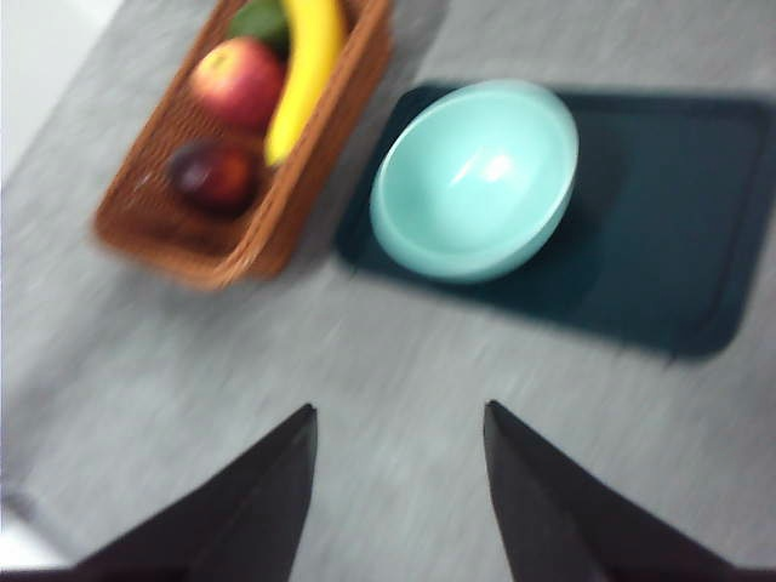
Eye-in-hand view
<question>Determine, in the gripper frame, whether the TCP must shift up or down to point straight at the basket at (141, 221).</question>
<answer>down</answer>
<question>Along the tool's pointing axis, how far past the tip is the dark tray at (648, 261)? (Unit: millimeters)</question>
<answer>192</answer>
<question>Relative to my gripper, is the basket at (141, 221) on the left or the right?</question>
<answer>left</answer>
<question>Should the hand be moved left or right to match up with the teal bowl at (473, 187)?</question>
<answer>right</answer>
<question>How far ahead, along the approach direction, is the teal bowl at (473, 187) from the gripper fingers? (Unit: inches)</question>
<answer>10.7</answer>
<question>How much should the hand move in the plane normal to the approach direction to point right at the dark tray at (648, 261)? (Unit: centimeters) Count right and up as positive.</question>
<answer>(14.1, -2.6)</answer>
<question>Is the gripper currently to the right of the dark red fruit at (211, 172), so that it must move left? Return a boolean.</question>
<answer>true</answer>
